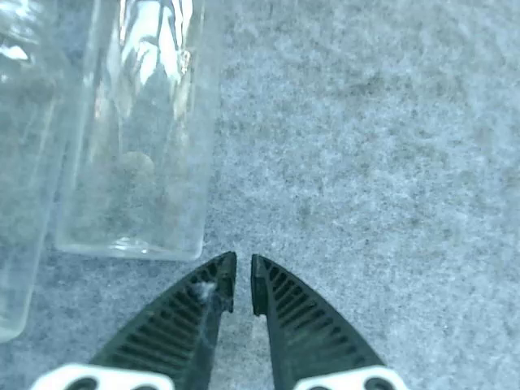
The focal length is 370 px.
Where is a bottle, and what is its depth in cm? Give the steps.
Location: (134, 197)
Opposite edges: (80, 119), (212, 134)
Span in pixels = sqrt((212 - 80)^2 + (134 - 119)^2) = 133 px
Real span ≈ 4.8 cm
Depth = focal length * real span / span in pixels = 370 * 4.8 / 133 = 13.4 cm
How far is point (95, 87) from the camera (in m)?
0.136
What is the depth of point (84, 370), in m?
0.074
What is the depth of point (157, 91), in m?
0.138
